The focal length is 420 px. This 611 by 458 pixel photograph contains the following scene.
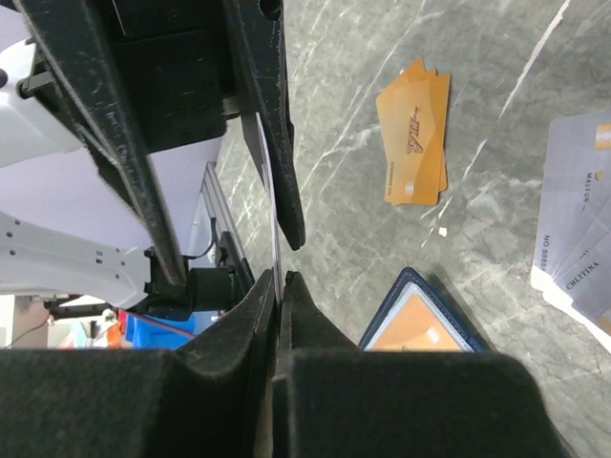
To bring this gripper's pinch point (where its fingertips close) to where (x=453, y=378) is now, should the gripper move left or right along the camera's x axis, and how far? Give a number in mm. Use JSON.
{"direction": "right", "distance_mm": 19}

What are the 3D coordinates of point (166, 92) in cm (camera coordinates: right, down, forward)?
(-5.6, -5.5, 16.5)

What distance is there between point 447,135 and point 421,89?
0.043 meters

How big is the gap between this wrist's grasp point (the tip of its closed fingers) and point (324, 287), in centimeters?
25.2

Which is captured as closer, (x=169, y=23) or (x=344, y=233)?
(x=169, y=23)

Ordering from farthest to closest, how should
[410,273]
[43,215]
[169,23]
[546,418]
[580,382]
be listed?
[43,215]
[410,273]
[580,382]
[169,23]
[546,418]

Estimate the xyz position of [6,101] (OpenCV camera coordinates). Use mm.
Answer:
(-177, -75, 240)

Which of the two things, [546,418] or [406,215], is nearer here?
[546,418]

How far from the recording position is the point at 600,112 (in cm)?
18.8

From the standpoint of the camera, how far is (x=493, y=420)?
0.098 feet

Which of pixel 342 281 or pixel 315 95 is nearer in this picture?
pixel 342 281

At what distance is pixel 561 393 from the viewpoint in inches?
7.75

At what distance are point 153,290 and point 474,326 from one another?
391 mm

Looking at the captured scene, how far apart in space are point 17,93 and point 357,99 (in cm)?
25.0

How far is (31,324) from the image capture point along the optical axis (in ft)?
3.274

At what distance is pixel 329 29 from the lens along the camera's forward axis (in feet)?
1.345

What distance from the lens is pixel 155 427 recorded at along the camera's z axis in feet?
0.102

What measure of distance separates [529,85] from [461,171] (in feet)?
0.195

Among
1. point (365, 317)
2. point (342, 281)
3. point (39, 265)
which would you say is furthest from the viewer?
point (39, 265)

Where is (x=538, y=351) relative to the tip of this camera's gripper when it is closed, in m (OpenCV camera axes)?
(0.125, 0.043, 0.059)

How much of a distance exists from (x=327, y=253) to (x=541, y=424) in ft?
1.197

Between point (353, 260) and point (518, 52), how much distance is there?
194 millimetres

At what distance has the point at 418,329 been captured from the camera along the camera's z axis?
0.858 ft

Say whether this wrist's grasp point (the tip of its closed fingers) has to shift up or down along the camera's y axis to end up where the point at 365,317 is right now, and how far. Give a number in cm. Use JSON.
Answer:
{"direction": "down", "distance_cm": 5.3}

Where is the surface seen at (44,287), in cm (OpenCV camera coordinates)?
(-28.4, 6.4, 44.4)

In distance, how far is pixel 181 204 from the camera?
0.846m

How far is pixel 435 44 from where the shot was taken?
11.04 inches
